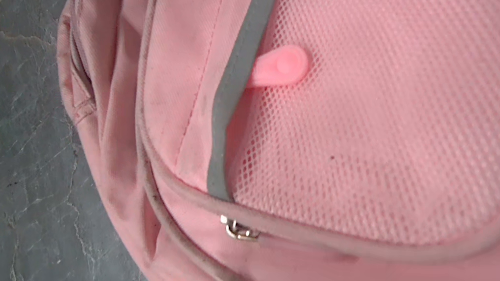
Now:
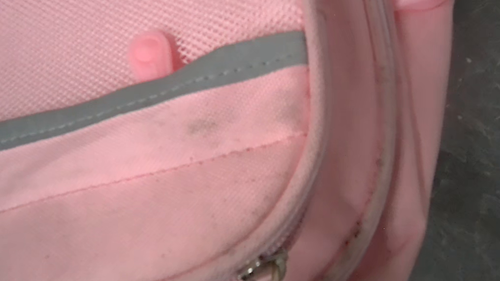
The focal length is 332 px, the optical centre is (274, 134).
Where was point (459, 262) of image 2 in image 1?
out of view
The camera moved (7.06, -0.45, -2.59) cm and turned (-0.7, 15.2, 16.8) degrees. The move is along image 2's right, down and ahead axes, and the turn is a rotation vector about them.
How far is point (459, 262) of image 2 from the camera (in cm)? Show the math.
Same point in image 1: out of view, so can't triangulate
Estimated depth ≈ 19.7 cm
